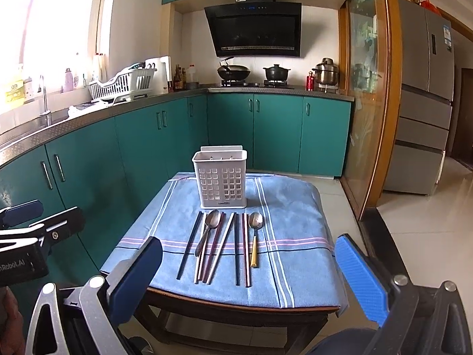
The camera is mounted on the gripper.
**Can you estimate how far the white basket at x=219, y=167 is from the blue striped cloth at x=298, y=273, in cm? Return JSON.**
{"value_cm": 32.8}

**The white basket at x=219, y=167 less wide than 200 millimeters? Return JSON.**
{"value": true}

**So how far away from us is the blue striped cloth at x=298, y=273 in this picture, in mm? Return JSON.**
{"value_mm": 392}

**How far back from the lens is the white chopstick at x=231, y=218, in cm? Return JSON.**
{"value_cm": 55.7}

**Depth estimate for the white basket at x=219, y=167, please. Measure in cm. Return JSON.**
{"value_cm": 54.3}

